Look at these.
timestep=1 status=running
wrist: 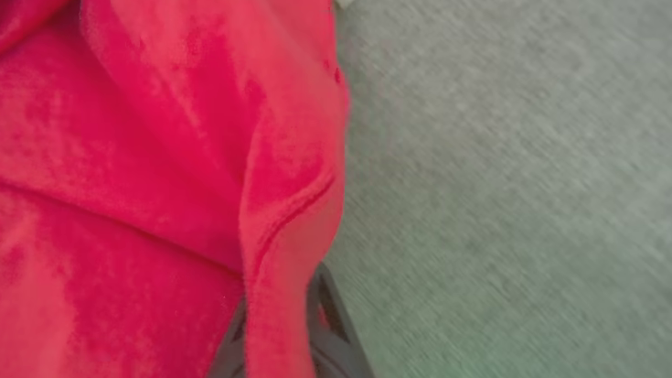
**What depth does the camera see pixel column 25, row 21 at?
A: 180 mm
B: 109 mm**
B

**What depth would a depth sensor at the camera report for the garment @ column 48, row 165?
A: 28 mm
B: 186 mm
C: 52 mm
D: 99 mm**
D

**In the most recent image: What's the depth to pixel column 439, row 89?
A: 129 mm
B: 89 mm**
A

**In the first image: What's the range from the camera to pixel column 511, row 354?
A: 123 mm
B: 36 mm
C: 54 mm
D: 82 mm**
A

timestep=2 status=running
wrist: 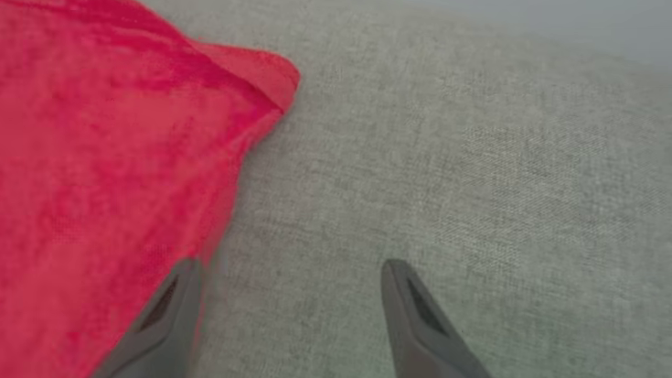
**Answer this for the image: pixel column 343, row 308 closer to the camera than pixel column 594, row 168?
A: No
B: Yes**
B

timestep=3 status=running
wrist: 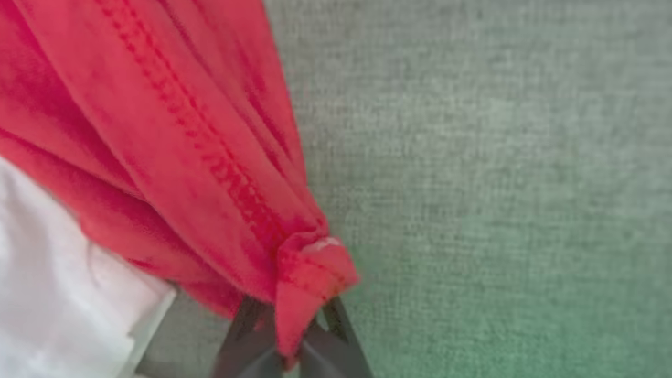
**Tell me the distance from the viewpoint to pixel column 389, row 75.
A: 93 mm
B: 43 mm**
A

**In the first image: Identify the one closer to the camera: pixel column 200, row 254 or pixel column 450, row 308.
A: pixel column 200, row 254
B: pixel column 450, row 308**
A

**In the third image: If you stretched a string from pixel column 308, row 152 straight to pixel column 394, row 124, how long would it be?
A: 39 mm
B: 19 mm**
B

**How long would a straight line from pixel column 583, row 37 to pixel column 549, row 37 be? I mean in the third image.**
6 mm

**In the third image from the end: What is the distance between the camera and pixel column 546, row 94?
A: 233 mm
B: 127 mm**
B

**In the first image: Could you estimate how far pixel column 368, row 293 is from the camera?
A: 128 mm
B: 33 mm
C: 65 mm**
A

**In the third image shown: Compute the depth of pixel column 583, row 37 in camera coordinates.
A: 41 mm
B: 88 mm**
B

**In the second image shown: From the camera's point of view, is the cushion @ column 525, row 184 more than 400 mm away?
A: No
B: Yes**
A

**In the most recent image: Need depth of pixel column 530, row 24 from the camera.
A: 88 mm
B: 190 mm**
A

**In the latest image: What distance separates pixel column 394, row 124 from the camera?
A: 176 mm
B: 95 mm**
B

